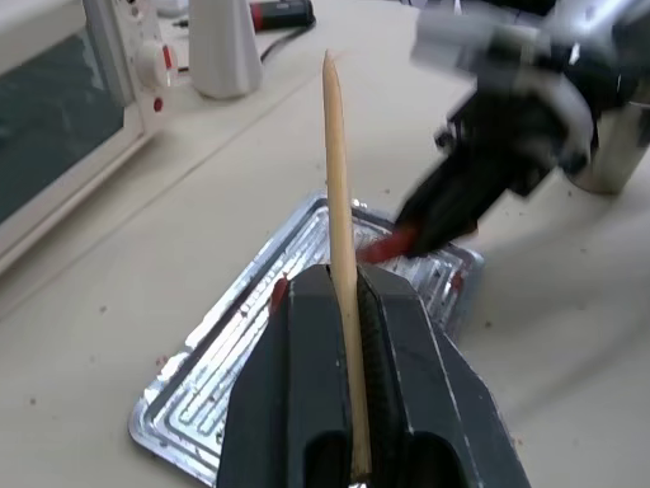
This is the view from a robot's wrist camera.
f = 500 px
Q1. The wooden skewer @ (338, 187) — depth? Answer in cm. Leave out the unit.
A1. 11.0

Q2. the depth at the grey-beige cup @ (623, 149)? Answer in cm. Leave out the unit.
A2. 39.3

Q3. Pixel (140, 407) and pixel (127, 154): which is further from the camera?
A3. pixel (127, 154)

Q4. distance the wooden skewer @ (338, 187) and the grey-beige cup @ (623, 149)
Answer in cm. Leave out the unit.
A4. 36.8

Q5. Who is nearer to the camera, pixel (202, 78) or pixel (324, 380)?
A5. pixel (324, 380)

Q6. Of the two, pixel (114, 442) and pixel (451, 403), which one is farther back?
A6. pixel (114, 442)

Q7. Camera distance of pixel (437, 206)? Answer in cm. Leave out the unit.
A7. 28.0

